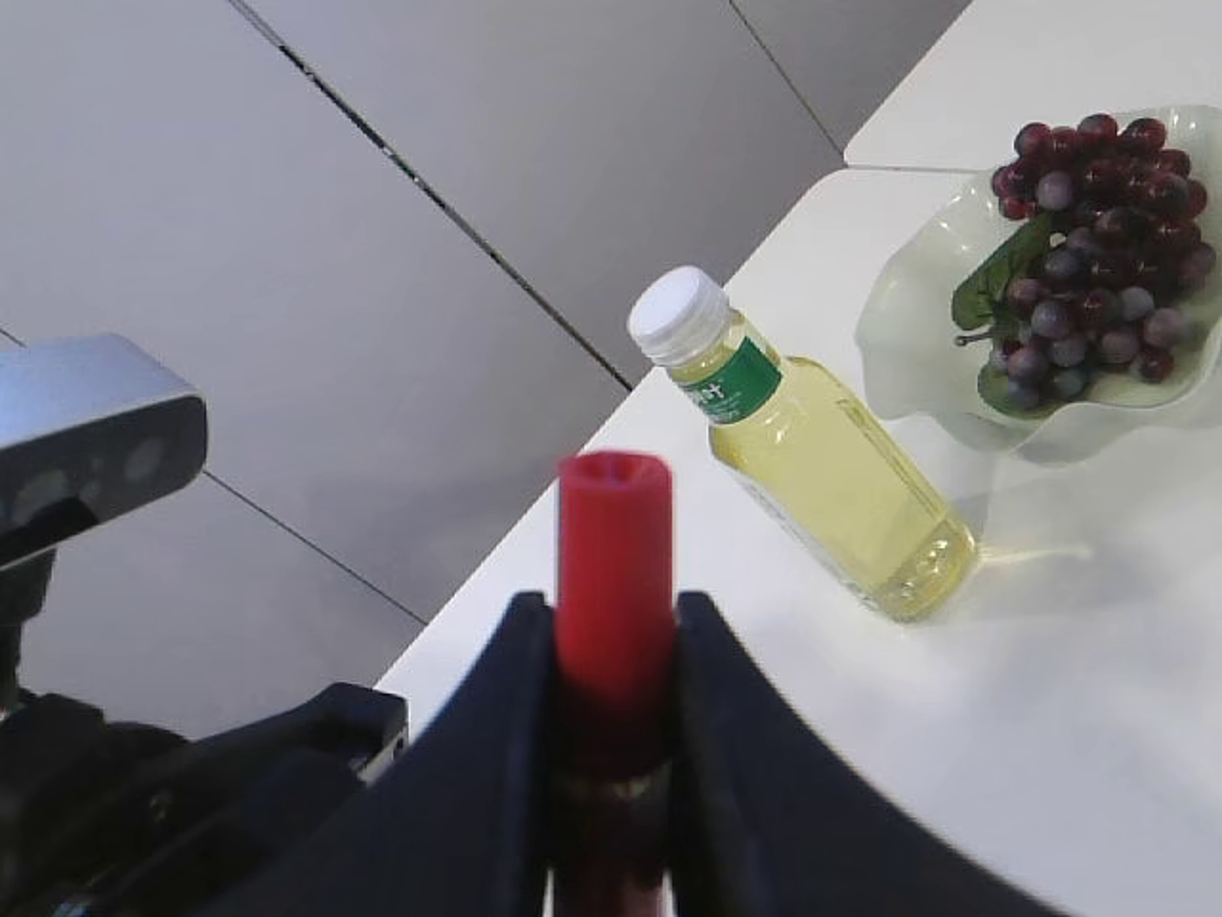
- depth of the plate near x=917, y=325
In inches, please. No need to be exact. Leave out the unit.
= 21
- Quick check: the bottle near x=821, y=449 wider than 1.1 inches? Write 1 for yes and 0 for no.
= 1
- What is the depth value of the bottle near x=821, y=449? In inches, please. No need to be exact. Leave out the unit.
= 16
- what is distance of the grapes near x=1079, y=230 to the camera
In inches, please. No need to be exact. Leave out the unit.
= 18
